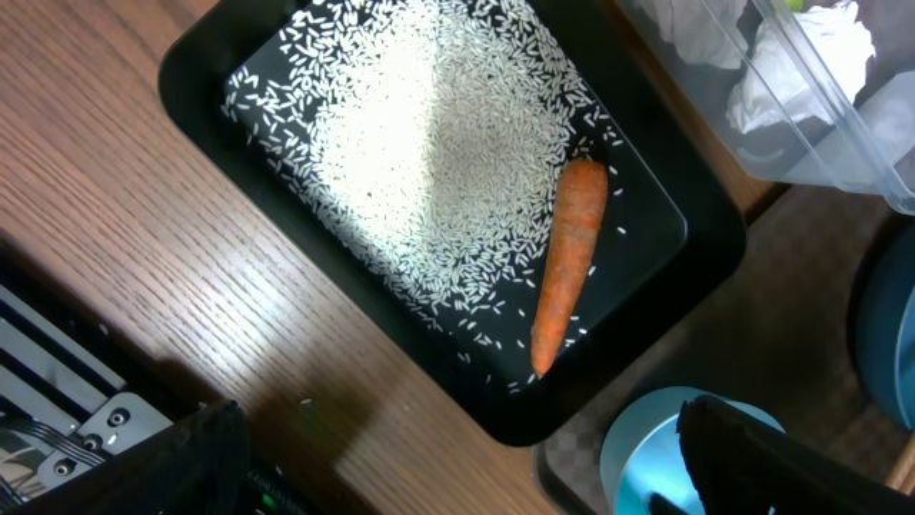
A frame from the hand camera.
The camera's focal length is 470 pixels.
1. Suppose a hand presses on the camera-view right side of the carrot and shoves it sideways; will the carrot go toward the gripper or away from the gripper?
toward the gripper
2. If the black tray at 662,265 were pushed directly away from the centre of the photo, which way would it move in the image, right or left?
right
